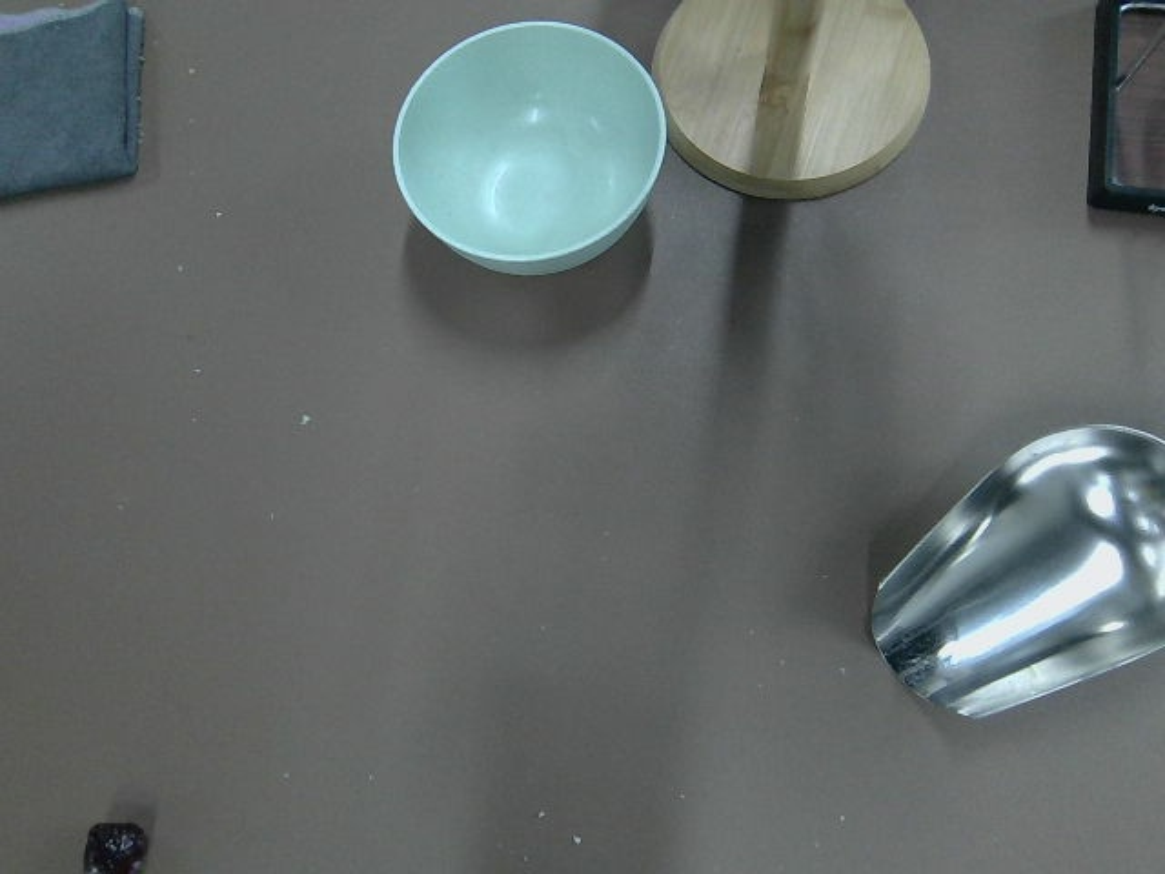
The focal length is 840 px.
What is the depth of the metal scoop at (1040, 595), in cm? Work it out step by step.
Physical span ≈ 9.2 cm
Opposite edges: (993, 473), (1073, 682)
Span in pixels = √((1073 - 993)² + (682 - 473)²) = 224 px
Depth = focal length · physical span / span in pixels = 840 · 9.2 / 224 = 34.5 cm
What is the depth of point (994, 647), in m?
0.360
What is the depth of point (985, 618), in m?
0.363
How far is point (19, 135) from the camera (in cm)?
49.4
